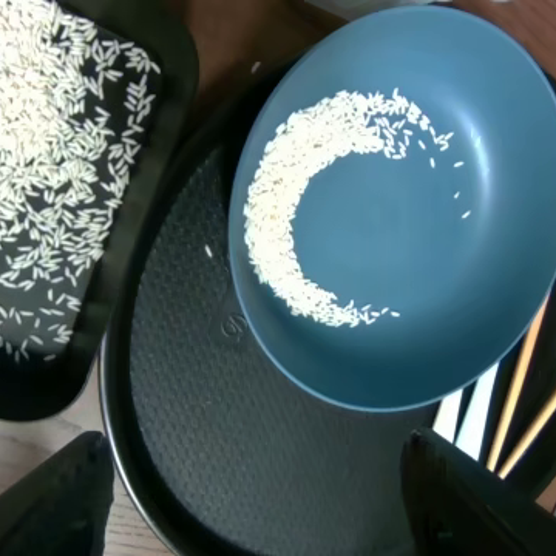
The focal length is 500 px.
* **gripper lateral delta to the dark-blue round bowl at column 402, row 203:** 9 cm right.
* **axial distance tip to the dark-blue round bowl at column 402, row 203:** 22 cm.
